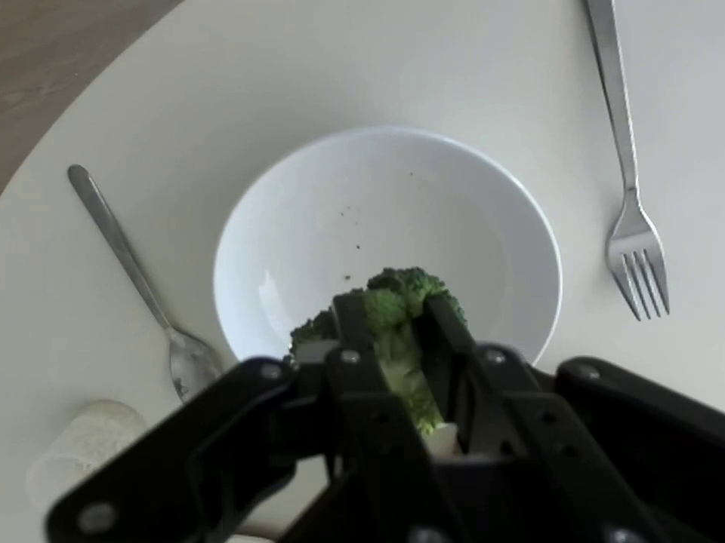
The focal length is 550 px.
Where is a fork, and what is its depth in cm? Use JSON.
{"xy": [633, 246], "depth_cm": 31.4}
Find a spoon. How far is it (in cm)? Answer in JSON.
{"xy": [194, 366], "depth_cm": 38.6}
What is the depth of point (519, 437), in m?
0.09
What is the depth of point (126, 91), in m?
0.32
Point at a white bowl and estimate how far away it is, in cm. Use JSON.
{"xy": [385, 197], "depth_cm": 32.1}
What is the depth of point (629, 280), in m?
0.32
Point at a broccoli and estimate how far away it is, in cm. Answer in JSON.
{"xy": [395, 292], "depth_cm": 17.2}
